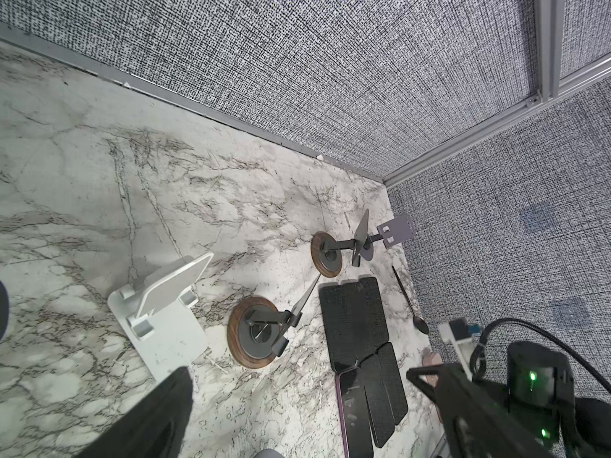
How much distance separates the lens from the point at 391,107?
2.005 ft

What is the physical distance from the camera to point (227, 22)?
1.218 feet

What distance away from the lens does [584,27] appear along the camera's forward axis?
1.614 feet

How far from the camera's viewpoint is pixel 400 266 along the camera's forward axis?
0.784 meters

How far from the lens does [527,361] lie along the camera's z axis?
1.125 ft

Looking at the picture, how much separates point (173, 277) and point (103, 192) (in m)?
0.174

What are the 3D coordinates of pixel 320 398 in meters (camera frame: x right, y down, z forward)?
(0.027, 0.267, 0.423)

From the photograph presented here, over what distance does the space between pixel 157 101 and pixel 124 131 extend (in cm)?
7.6

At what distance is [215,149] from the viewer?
43.6 centimetres

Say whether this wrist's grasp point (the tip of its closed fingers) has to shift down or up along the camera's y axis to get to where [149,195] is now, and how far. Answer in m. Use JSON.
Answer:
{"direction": "up", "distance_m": 0.093}

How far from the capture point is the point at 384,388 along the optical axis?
1.762ft

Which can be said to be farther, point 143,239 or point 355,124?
point 355,124

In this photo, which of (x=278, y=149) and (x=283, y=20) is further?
(x=278, y=149)

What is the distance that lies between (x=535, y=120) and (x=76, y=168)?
0.970 metres

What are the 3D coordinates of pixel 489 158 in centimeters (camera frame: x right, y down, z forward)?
(54.1, -19.2, 73.7)

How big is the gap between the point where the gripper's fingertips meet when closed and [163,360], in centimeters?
26.5

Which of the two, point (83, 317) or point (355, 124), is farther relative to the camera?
point (355, 124)

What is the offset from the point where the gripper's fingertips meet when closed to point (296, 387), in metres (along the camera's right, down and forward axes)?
(-0.016, 0.180, 0.304)

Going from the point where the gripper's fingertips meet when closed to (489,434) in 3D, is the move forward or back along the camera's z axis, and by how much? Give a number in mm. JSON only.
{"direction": "back", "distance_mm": 29}

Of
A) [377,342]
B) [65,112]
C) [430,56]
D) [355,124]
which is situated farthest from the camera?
[355,124]

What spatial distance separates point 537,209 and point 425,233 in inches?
11.56

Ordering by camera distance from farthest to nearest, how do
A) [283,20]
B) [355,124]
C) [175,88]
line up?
[355,124]
[175,88]
[283,20]

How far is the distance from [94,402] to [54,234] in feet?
0.521

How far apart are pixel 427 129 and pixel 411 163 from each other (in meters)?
0.168

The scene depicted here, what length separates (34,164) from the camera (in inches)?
10.74

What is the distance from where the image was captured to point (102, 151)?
1.046ft

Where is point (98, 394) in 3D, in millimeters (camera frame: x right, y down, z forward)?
(-198, 149, 248)
